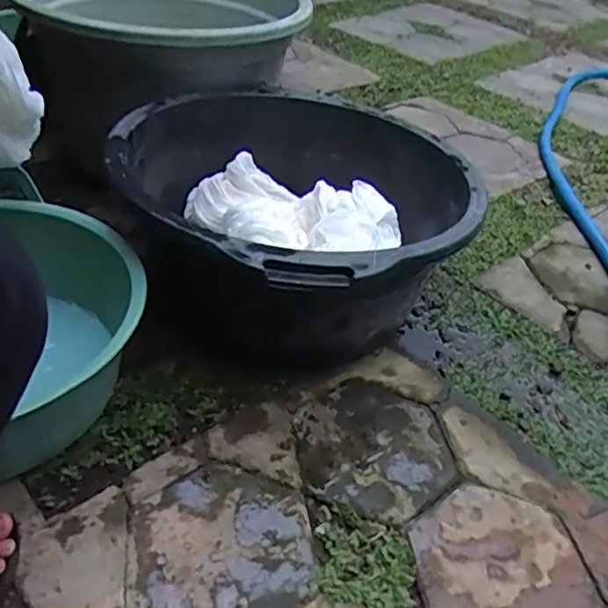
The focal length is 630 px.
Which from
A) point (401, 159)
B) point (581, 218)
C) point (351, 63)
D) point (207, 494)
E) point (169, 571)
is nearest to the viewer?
point (169, 571)

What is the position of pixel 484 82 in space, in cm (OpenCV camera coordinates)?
(48.8, -60.0, 170.0)

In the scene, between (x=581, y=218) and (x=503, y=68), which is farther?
(x=503, y=68)

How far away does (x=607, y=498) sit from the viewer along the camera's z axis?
0.76 meters

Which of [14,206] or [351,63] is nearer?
[14,206]

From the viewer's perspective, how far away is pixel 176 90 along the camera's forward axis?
0.95m

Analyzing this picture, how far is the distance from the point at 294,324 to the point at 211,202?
34.7cm

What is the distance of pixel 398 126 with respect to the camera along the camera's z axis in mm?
1031

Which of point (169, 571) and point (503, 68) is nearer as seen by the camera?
point (169, 571)

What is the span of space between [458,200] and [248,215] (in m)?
0.31

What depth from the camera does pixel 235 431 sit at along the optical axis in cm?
77.0

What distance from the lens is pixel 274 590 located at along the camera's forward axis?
0.63 m

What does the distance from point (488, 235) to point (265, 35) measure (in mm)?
525

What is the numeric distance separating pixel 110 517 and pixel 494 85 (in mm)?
1488

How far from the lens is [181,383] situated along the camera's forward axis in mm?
826

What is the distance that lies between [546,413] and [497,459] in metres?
0.13

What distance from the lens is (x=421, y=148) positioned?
1020mm

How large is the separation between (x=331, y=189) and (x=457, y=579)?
1.854 feet

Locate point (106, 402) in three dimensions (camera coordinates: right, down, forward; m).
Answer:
(-0.235, 0.118, 0.750)

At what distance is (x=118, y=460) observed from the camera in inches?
28.49

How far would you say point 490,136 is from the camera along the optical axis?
4.818 ft

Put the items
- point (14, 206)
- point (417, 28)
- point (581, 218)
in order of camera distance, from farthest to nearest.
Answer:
point (417, 28) > point (581, 218) > point (14, 206)

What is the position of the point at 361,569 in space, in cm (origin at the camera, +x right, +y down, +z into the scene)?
(6.1, 28.1, 66.6)
